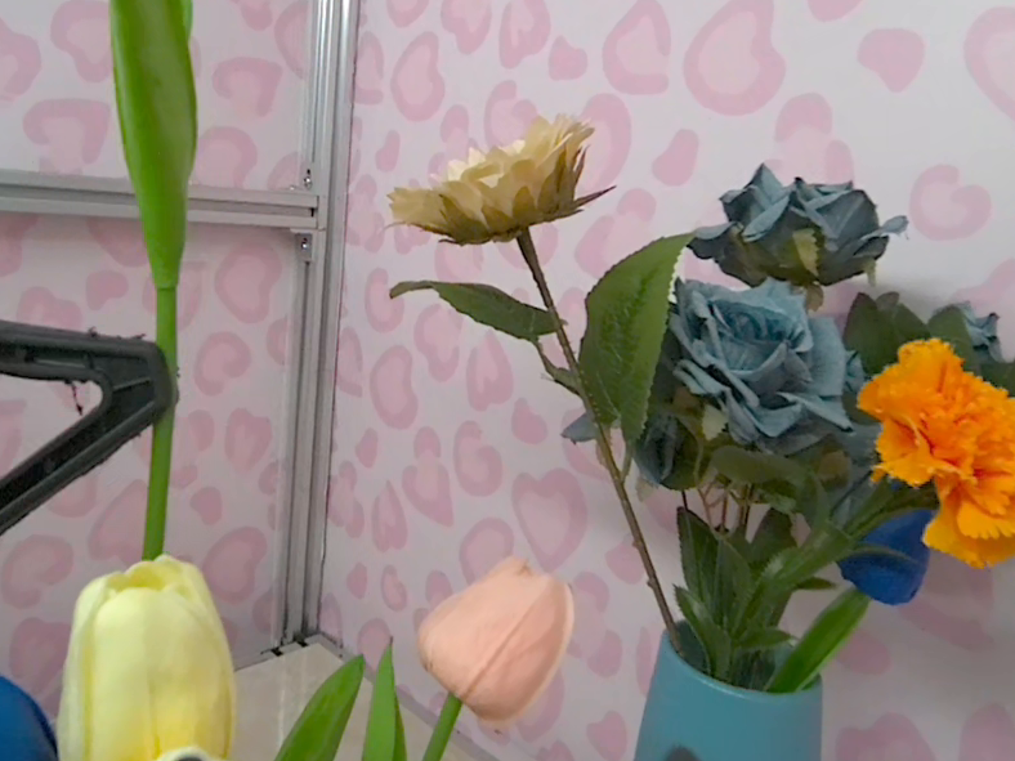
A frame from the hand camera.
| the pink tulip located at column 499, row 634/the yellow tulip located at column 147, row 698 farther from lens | the pink tulip |
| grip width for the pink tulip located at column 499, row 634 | 4 cm |
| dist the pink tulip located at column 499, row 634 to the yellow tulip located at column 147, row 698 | 11 cm |
